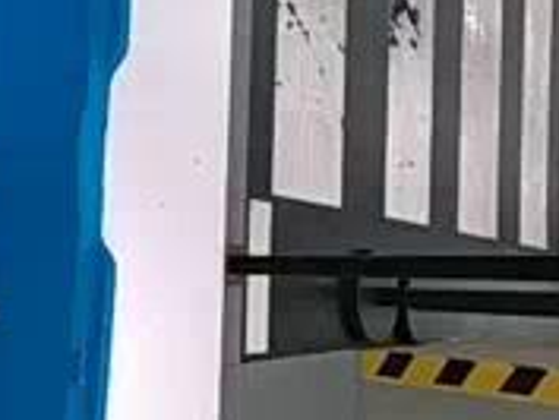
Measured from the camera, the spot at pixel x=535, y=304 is 234 centimetres away.
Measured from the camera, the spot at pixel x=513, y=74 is 389 centimetres away.
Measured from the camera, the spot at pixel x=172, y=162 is 43 centimetres away.
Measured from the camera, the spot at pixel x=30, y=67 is 30 centimetres away.
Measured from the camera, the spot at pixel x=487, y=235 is 350 centimetres away.
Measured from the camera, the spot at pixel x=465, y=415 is 215 centimetres away.
